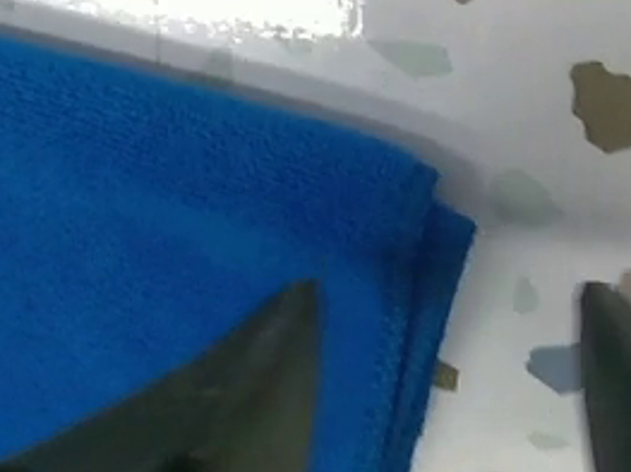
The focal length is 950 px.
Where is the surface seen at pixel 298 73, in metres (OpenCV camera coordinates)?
(-0.003, -0.030, 0.175)

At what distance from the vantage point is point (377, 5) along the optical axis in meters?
0.164

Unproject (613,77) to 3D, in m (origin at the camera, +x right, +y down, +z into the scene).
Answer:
(0.051, -0.027, 0.157)

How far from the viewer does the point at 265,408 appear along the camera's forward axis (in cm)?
10.7

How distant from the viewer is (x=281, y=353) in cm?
11.5

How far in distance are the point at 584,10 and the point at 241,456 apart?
0.097m

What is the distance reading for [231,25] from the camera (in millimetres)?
175

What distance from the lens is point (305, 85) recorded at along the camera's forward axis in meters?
0.176

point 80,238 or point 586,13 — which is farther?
point 80,238

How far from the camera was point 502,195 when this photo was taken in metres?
0.175

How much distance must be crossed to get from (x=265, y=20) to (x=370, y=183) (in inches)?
1.39

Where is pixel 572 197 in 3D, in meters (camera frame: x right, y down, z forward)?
(0.047, -0.007, 0.171)

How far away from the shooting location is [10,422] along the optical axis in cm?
22.9

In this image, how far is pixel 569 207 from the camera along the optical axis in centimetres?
17.2

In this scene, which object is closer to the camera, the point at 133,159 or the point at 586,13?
the point at 586,13

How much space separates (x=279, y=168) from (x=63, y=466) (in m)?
0.099

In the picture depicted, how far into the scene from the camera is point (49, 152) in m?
0.187

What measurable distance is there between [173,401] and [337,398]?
9.5 cm

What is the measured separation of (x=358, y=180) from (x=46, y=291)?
2.94 inches

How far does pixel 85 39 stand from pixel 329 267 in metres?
0.064
